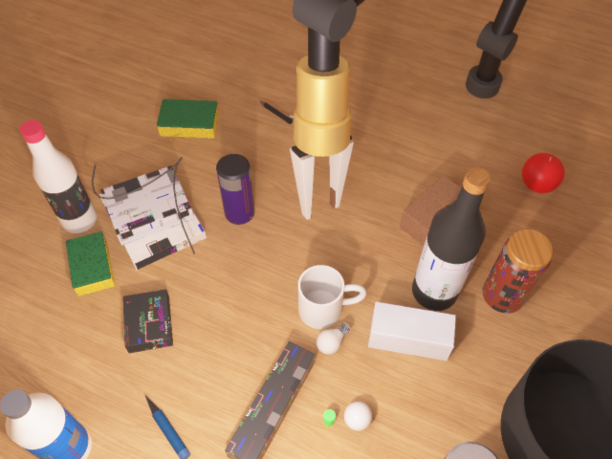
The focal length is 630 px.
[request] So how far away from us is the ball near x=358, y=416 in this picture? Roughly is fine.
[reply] 87cm
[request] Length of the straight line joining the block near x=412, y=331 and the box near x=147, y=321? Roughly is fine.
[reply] 40cm
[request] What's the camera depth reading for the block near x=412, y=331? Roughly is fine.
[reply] 92cm
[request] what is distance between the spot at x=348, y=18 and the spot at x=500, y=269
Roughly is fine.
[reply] 43cm
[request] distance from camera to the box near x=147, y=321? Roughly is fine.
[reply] 96cm
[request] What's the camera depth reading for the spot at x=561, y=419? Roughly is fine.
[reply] 91cm
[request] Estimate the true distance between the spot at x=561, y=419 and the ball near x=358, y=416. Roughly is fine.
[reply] 30cm
